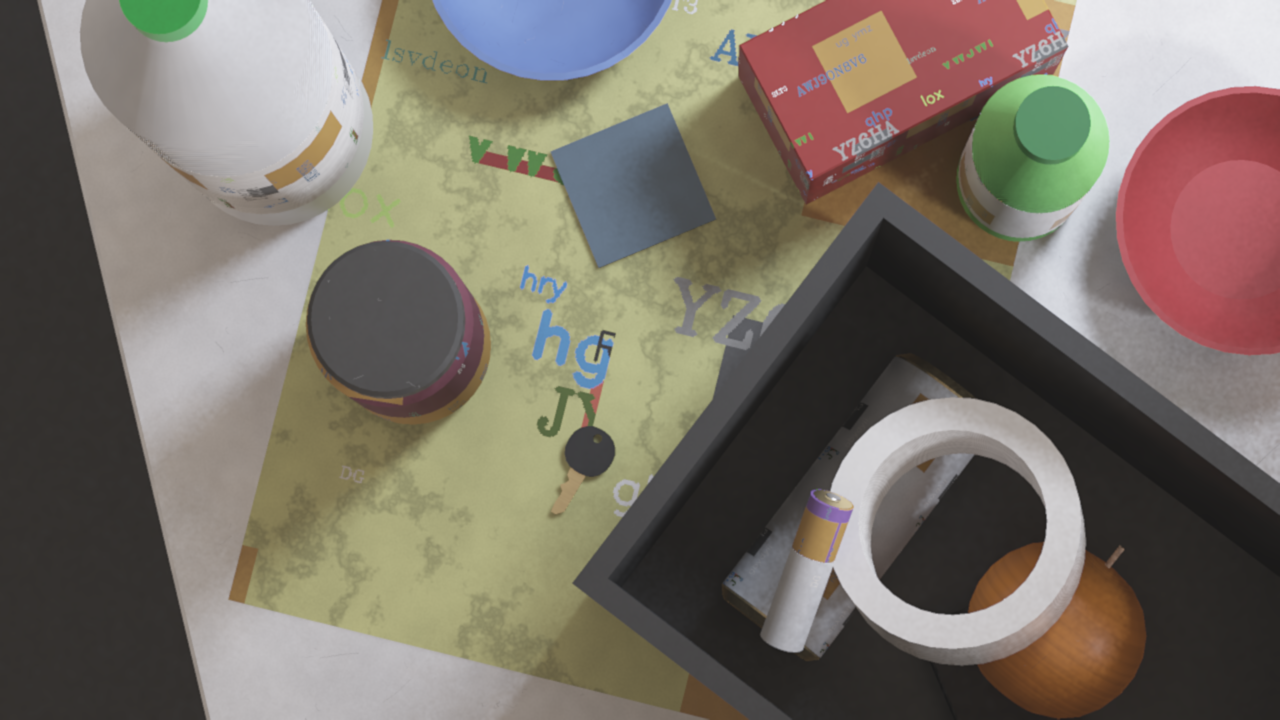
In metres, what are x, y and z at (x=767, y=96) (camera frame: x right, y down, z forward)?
(0.054, -0.112, 1.437)

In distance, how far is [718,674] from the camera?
1325mm

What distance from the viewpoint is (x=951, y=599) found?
58.72 inches

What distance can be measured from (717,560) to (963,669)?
0.390 ft

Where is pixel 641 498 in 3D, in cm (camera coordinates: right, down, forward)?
(0.1, 5.5, 133.2)

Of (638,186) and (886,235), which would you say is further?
(638,186)

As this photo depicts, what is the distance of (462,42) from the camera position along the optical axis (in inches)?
58.72

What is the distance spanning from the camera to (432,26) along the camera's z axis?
1.523 metres

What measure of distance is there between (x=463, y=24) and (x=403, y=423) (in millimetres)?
179

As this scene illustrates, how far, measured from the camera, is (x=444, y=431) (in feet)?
4.944

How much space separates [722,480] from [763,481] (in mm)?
18

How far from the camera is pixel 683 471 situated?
1.332 m

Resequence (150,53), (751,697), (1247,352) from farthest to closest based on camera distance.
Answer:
1. (1247,352)
2. (751,697)
3. (150,53)

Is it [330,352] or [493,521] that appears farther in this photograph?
[493,521]

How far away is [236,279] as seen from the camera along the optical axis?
1516 mm

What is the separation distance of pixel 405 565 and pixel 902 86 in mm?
307

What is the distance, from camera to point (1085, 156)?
4.518ft
